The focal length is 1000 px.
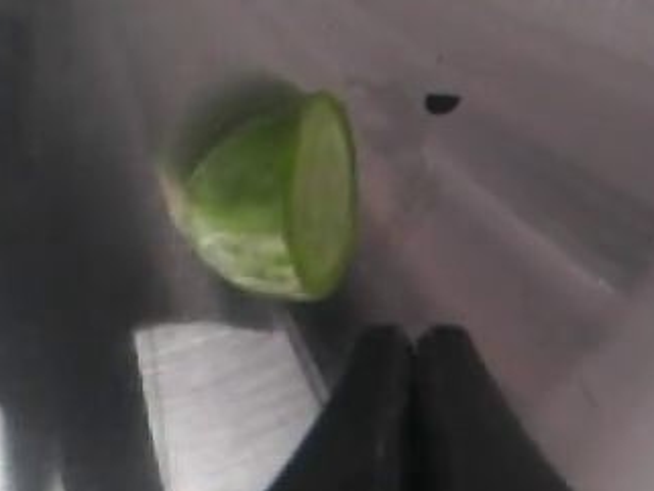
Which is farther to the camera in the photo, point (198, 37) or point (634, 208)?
point (634, 208)

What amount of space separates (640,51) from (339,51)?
49 mm

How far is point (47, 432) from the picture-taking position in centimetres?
12.8

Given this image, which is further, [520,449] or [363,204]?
[363,204]

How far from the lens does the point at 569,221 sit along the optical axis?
0.15m

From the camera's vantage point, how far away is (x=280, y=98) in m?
0.13

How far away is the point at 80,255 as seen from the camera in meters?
0.12

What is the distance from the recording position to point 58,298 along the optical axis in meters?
0.12

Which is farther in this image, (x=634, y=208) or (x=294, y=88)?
(x=634, y=208)

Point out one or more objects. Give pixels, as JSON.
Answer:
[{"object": "vegetable", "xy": [274, 196]}]

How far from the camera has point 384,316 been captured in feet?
0.46

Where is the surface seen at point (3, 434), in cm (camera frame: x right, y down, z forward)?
(-3.8, 2.2, 12.6)

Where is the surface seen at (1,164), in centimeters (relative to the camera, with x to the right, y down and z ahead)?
(-3.8, -1.0, 12.0)

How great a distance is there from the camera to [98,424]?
0.425 feet

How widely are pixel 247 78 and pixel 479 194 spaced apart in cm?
3.8

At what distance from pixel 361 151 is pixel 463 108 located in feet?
0.05

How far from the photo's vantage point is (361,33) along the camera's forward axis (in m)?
0.13
